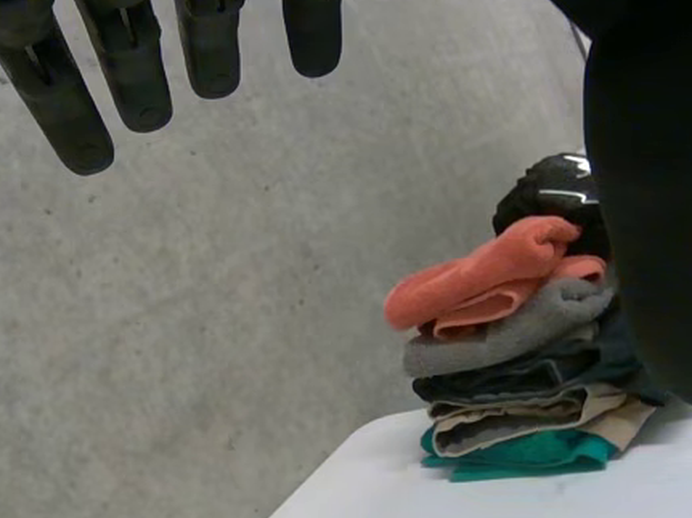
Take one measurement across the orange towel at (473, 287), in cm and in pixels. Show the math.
Physical size ≈ 19.6 cm
Opposite edges: (396, 327), (579, 233)
Apparent size = √((579 - 396)² + (327 - 233)²) = 206 px
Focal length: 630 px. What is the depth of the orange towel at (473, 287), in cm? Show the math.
Distance from the camera = focal length · physical size / apparent size = 630 · 19.6 / 206 = 59.9 cm
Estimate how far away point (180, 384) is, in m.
0.75
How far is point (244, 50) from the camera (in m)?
0.99
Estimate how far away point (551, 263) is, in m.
0.55
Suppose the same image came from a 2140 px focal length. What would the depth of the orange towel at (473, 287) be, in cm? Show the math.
Distance from the camera = focal length · physical size / apparent size = 2140 · 19.6 / 206 = 203.6 cm
